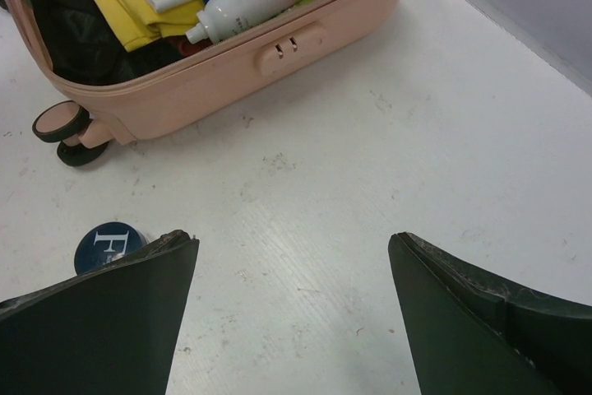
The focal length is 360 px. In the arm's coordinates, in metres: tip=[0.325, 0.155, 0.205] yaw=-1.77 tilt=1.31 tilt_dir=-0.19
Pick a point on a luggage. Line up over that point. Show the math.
Luggage: pixel (145, 107)
Where the gripper would land: (299, 308)
Gap right in the picture ≈ -0.138 m
Gap up in the picture ≈ 0.164 m
Picture right, in the arm's axes = (cos(yaw), sin(yaw)) = (cos(-1.77), sin(-1.77)) = (-0.198, -0.980)
Picture up, in the arm's axes = (-sin(yaw), cos(yaw)) = (0.980, -0.198)
Move = gap right × picture right + gap up × picture up = -0.138 × (-0.198, -0.980) + 0.164 × (0.980, -0.198) = (0.188, 0.103) m
Goal = tip + move = (0.325, 0.155) + (0.188, 0.103) = (0.513, 0.258) m
Length of the move = √(0.188² + 0.103²) = 0.214 m
Already lined up (within 0.02 m)? 0.214 ≥ 0.02, so no
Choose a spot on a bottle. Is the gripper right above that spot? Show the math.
Bottle: pixel (229, 16)
Where the gripper would land: (299, 308)
Gap right in the picture ≈ -0.068 m
Gap up in the picture ≈ 0.270 m
Picture right, in the arm's axes = (cos(yaw), sin(yaw)) = (cos(-1.77), sin(-1.77)) = (-0.198, -0.980)
Picture up, in the arm's axes = (-sin(yaw), cos(yaw)) = (0.980, -0.198)
Move = gap right × picture right + gap up × picture up = -0.068 × (-0.198, -0.980) + 0.270 × (0.980, -0.198) = (0.278, 0.013) m
Goal = tip + move = (0.325, 0.155) + (0.278, 0.013) = (0.603, 0.168) m
Length of the move = √(0.278² + 0.013²) = 0.278 m
Lined up (within 0.02 m)? 0.278 ≥ 0.02, so no
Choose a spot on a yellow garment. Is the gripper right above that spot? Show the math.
Yellow garment: pixel (140, 26)
Where the gripper would land: (299, 308)
Gap right in the picture ≈ -0.167 m
Gap up in the picture ≈ 0.276 m
Picture right, in the arm's axes = (cos(yaw), sin(yaw)) = (cos(-1.77), sin(-1.77)) = (-0.198, -0.980)
Picture up, in the arm's axes = (-sin(yaw), cos(yaw)) = (0.980, -0.198)
Move = gap right × picture right + gap up × picture up = -0.167 × (-0.198, -0.980) + 0.276 × (0.980, -0.198) = (0.304, 0.109) m
Goal = tip + move = (0.325, 0.155) + (0.304, 0.109) = (0.629, 0.264) m
Length of the move = √(0.304² + 0.109²) = 0.323 m
Lined up (within 0.02 m)? 0.323 ≥ 0.02, so no
